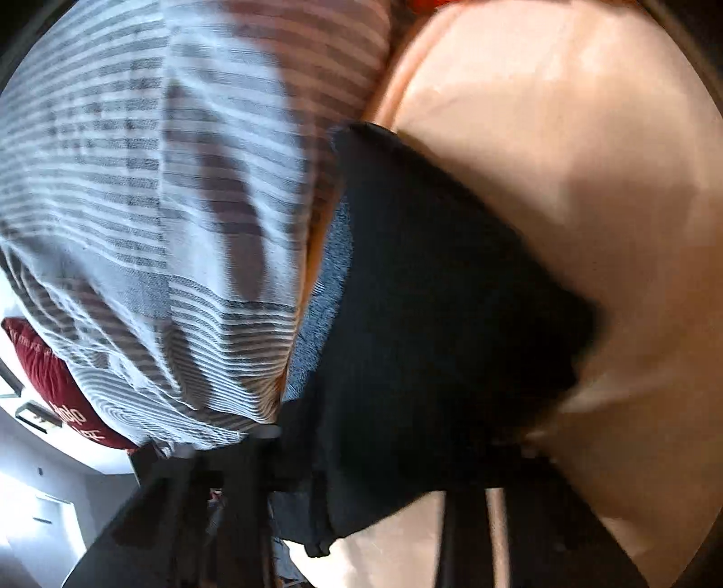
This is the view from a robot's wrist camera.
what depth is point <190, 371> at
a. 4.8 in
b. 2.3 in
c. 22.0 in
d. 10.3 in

d. 10.3 in

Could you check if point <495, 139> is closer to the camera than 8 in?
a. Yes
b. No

a. Yes

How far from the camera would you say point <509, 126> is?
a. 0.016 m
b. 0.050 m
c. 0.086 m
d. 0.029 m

c. 0.086 m

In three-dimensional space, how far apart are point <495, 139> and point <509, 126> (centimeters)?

0.9 cm

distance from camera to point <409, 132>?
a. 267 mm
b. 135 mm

b. 135 mm

